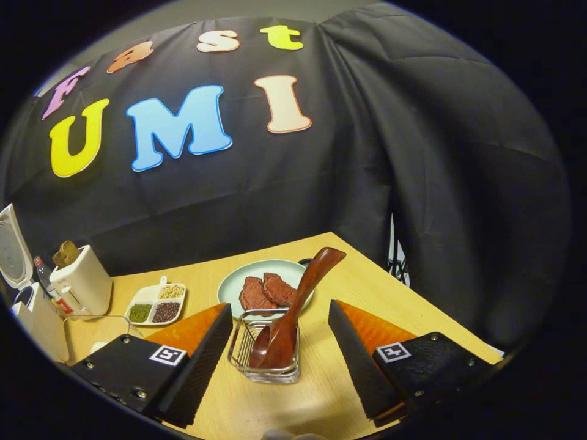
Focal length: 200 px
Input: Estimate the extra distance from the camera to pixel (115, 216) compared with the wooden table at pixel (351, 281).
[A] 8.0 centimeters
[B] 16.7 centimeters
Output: A
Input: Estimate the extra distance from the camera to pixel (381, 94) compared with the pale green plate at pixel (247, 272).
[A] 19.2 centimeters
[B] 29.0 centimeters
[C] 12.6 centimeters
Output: C
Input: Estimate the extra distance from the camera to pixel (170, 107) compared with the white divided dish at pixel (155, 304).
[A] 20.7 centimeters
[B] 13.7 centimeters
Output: B
